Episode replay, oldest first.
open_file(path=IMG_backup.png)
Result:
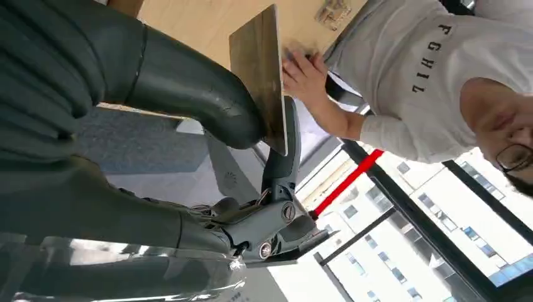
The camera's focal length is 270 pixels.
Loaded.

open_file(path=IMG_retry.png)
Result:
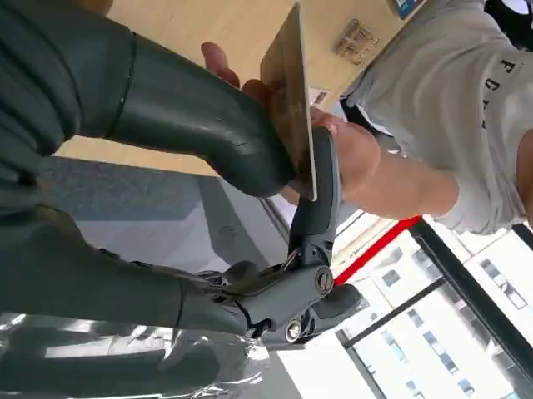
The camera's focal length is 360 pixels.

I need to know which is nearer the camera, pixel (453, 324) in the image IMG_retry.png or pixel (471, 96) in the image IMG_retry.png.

pixel (471, 96) in the image IMG_retry.png

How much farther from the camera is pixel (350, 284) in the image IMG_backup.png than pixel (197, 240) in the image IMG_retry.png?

3.5 feet

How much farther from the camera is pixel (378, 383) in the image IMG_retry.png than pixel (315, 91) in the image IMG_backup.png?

9.6 feet

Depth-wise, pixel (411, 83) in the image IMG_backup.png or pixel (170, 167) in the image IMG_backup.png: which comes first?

pixel (411, 83) in the image IMG_backup.png

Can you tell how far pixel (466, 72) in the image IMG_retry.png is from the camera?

approximately 2.4 feet

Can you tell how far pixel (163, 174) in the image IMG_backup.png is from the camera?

approximately 6.3 feet

